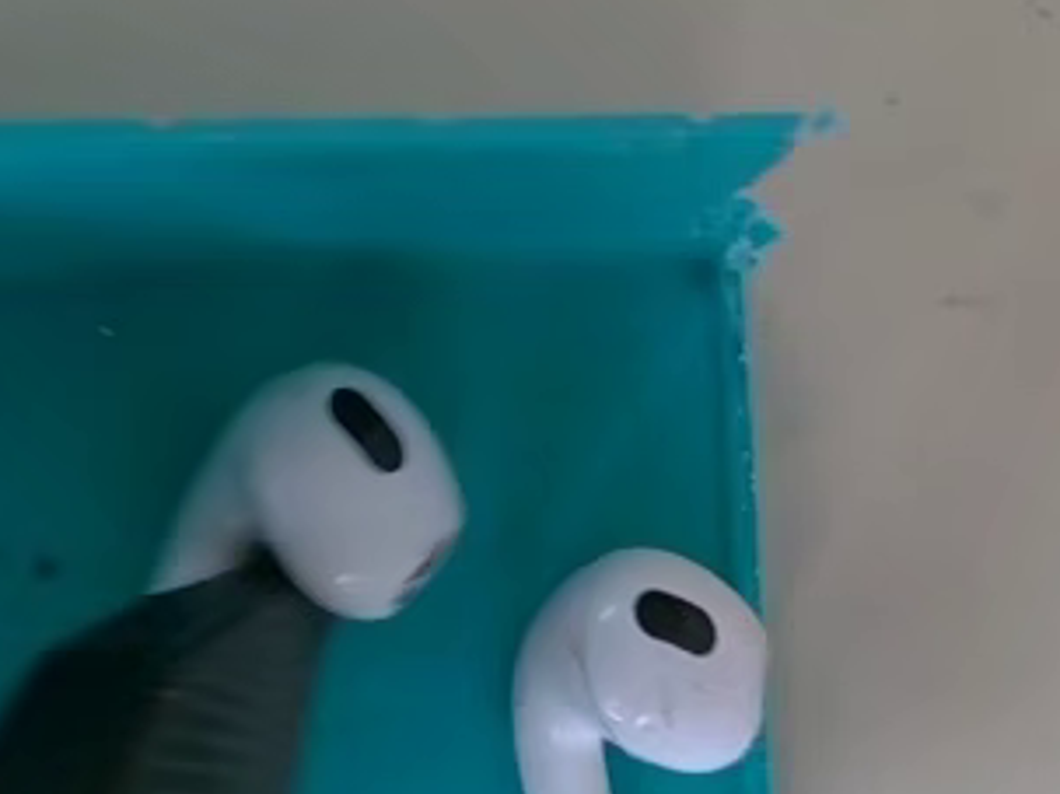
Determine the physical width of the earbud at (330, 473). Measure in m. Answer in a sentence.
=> Width-wise, the earbud at (330, 473) comes in at 0.018 m.
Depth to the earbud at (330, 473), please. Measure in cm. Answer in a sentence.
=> Measured from the camera, the earbud at (330, 473) is 9.2 cm away.
